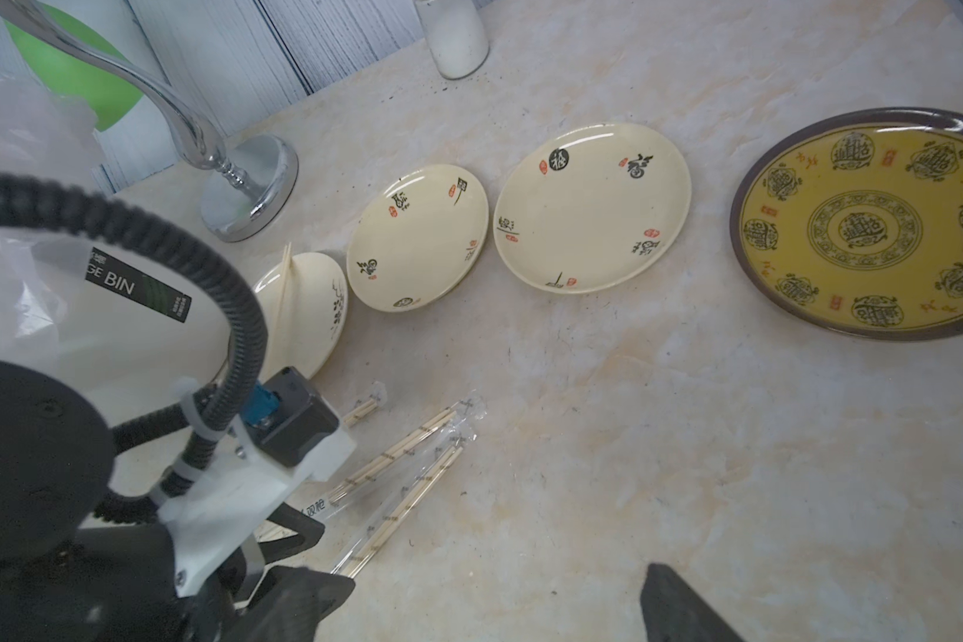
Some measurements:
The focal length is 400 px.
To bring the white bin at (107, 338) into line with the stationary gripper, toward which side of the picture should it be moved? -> right
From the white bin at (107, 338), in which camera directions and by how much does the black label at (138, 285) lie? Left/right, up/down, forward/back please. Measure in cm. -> 1cm to the right, 4cm up, 2cm forward
